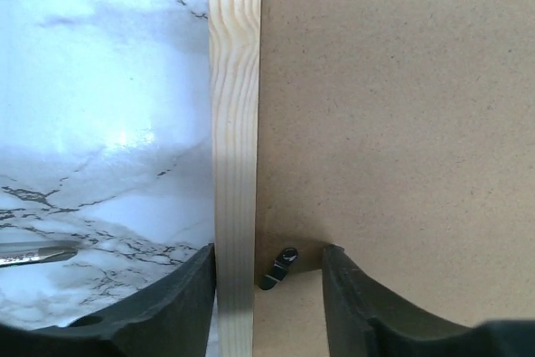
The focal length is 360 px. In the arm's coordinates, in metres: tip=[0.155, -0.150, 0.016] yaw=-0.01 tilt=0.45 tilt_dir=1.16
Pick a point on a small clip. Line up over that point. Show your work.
Small clip: pixel (289, 255)
Going straight down, the gripper lands at: (273, 256)
Error right in the image ≈ 0.006 m
Error up in the image ≈ 0.001 m
Image right, in the arm's axes = (cos(yaw), sin(yaw)) = (cos(-0.01), sin(-0.01)) = (1.000, -0.010)
Image up, in the arm's axes = (-sin(yaw), cos(yaw)) = (0.010, 1.000)
Move = error right × image right + error up × image up = 0.006 × (1.000, -0.010) + 0.001 × (0.010, 1.000) = (0.006, 0.001) m
Target = tip + move = (0.155, -0.150) + (0.006, 0.001) = (0.161, -0.149) m
Length of the move = √(0.006² + 0.001²) = 0.006 m
Lined up before moving (within 0.02 m)? 0.006 < 0.02, so yes
